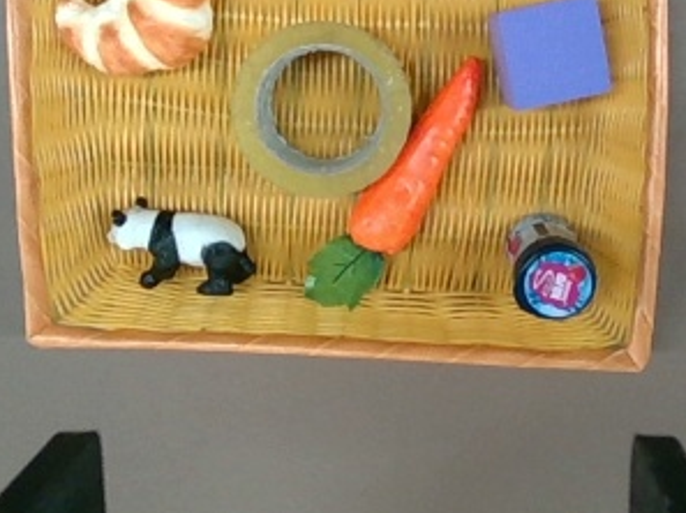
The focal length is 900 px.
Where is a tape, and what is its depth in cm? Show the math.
Position in the image: (301, 174)
Opposite edges: (232, 109), (409, 109)
Apparent span = 409 - 232 = 177 px
Real span: about 11.0 cm
Depth = focal length * real span / apparent span = 900 * 11.0 / 177 = 55.9 cm
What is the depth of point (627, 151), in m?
0.567
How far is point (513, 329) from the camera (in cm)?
58.3
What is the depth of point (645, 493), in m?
0.138
